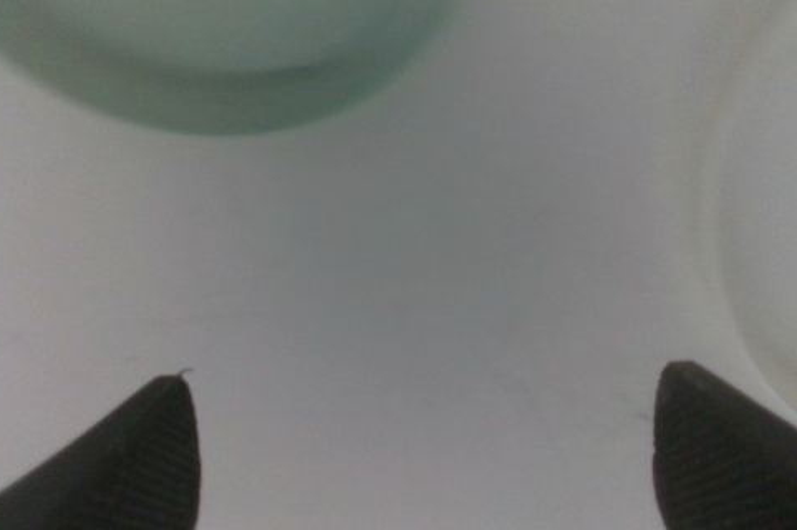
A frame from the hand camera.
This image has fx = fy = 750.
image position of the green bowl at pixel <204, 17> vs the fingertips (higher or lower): Higher.
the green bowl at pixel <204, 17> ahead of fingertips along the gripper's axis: 154 millimeters.
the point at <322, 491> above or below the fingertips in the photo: Below.
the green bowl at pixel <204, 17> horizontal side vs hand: Left.
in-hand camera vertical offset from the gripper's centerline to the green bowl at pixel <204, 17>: 45 millimeters up.
